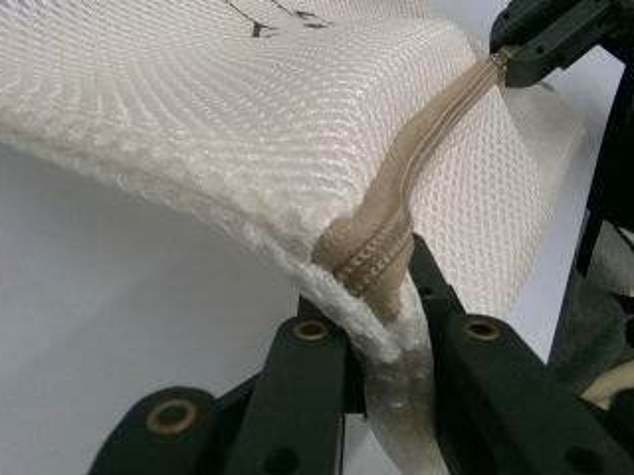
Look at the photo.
**Estimate depth: the spot at pixel column 599, row 345. In cm, please. A rough figure will do.**
28cm

**Which is closer: the spot at pixel column 533, row 28, the spot at pixel column 88, row 189?**
the spot at pixel column 88, row 189

**The spot at pixel column 18, row 404 closer than 5cm to the lens?**
nope

**what is distance of the spot at pixel column 42, row 24 to the camera
In cm, please. A rough figure will do.**
12cm

**Between the spot at pixel column 599, row 345 and the spot at pixel column 533, row 28, how far is it? In cm, please. A rough figure will do.**
21cm

